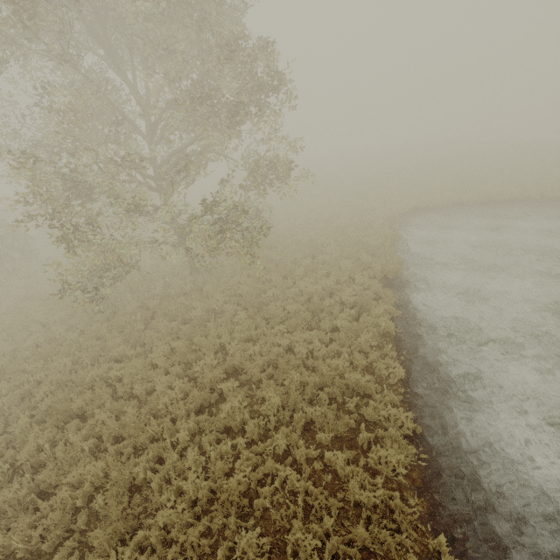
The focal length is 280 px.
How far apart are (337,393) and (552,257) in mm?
11473

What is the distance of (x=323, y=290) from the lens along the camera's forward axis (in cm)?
1124

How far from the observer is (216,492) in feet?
18.6

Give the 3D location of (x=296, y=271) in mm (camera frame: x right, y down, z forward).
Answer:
(738, -379, 12773)

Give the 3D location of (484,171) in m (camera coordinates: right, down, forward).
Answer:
(16.61, -8.79, 22.77)

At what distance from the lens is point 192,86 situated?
9.40m

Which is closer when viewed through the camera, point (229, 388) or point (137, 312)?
point (229, 388)

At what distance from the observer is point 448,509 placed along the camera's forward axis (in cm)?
494

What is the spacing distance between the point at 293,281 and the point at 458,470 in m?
8.69

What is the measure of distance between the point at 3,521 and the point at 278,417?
593 cm

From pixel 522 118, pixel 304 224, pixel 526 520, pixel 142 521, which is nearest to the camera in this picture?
pixel 526 520

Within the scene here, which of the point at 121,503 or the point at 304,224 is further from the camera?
the point at 304,224

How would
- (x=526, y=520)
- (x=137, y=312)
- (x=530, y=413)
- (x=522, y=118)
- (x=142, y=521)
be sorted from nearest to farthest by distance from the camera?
(x=526, y=520) < (x=142, y=521) < (x=530, y=413) < (x=137, y=312) < (x=522, y=118)

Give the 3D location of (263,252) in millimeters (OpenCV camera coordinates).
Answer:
(-851, -1450, 14727)

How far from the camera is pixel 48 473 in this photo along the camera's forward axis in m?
6.21

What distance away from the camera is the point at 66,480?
606 cm

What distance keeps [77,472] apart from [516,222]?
2038cm

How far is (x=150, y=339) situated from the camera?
10250 mm

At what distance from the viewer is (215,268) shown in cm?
1142

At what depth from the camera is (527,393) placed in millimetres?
6801

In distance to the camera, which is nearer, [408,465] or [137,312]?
[408,465]

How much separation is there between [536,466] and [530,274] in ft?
26.9
